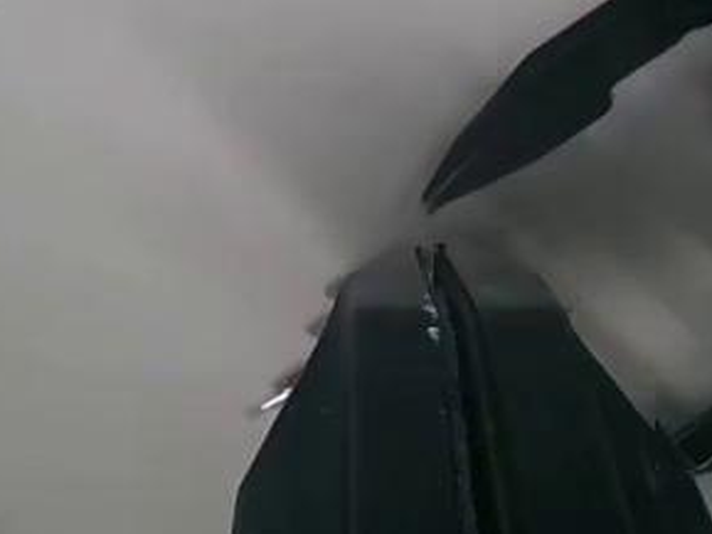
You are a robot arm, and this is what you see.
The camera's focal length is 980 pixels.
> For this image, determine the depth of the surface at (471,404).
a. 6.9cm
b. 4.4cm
a
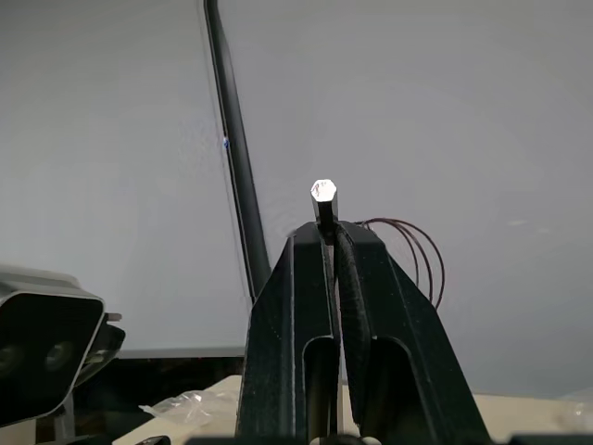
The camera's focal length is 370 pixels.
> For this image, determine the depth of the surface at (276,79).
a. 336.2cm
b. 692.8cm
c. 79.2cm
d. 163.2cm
c
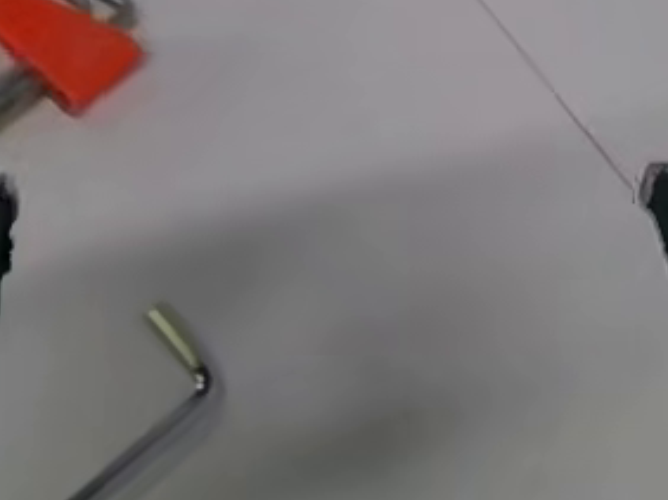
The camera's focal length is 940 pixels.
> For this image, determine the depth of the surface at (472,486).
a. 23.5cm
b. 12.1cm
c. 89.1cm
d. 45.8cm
a
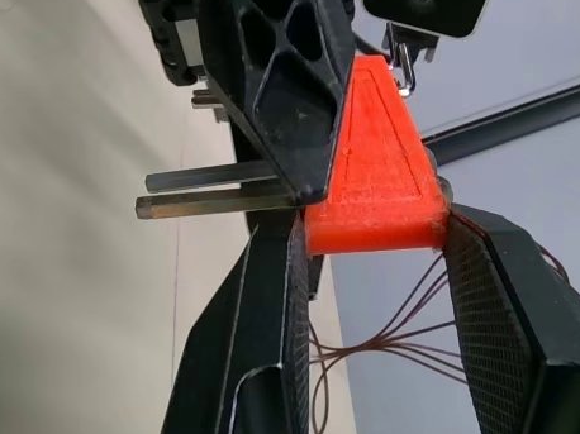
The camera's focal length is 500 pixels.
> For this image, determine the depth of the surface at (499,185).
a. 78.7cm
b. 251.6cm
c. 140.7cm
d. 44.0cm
a
